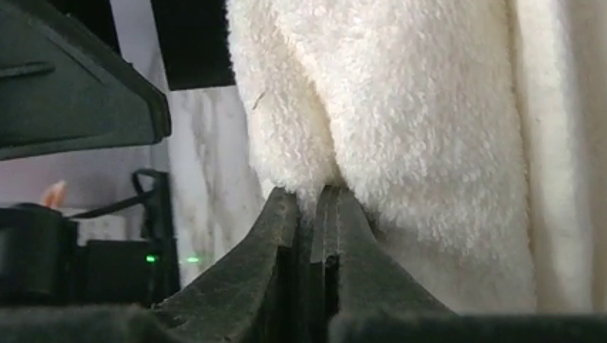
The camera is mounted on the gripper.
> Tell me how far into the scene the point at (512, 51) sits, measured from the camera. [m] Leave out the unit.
0.123
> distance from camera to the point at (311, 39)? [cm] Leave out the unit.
13.6
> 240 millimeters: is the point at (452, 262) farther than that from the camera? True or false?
False.
